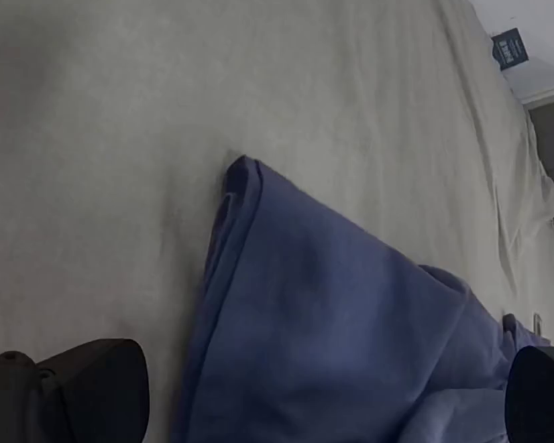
Looking through the camera, the spot at (63, 276) is about 9.7 centimeters away.
Measured from the camera, the spot at (222, 147) is 14.6 centimeters away.
The z-distance from the camera to the spot at (361, 88) is 23.6 centimeters.
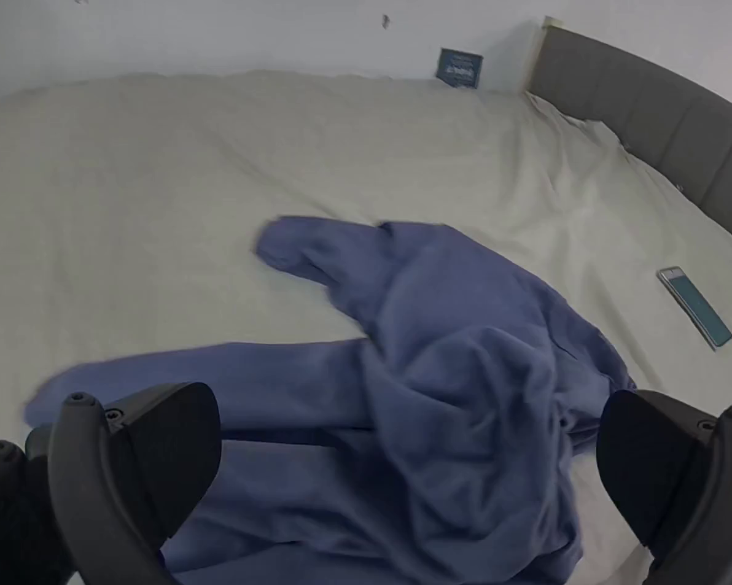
Looking through the camera, the spot at (522, 207) is about 48.6 centimeters away.
Measured from the camera, the spot at (567, 204) is 51.5 centimeters away.
The z-distance from the camera to the spot at (618, 91) is 68.7 centimeters.
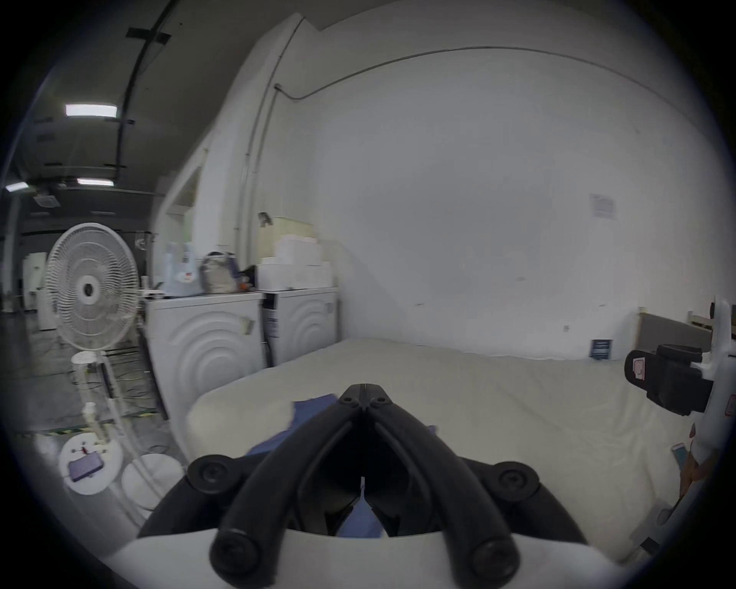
Looking through the camera, the spot at (288, 165) is about 200.4 centimeters away.
Measured from the camera, the spot at (231, 241) is 164.5 centimeters away.
The z-distance from the camera to the spot at (285, 164) is 202.4 centimeters.
